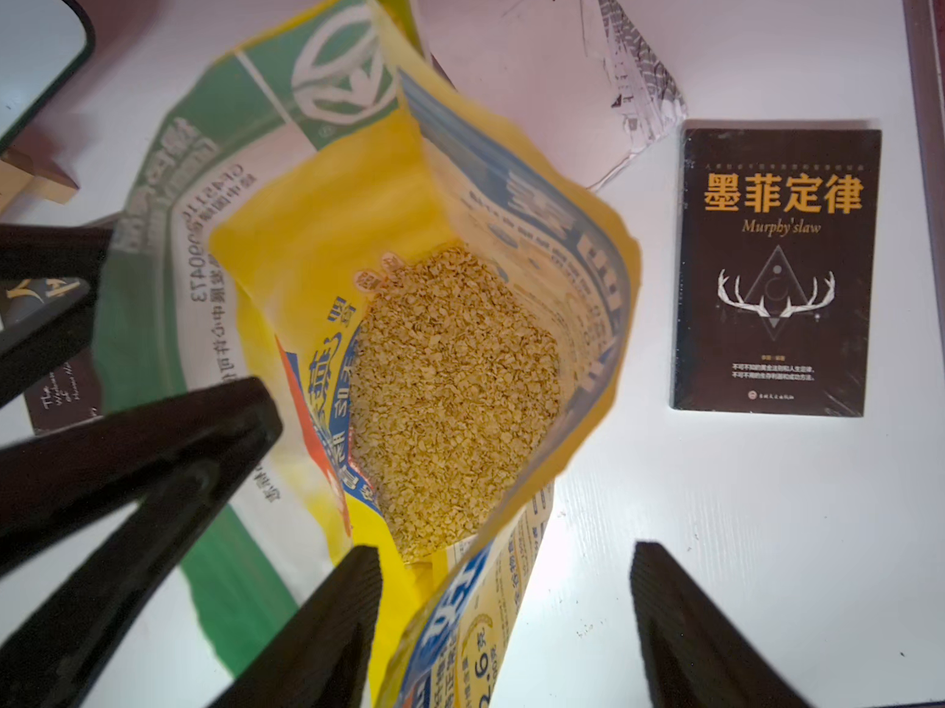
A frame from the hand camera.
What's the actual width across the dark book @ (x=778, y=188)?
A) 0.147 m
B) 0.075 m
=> A)
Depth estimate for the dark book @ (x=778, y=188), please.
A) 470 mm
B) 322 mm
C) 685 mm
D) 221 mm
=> B)
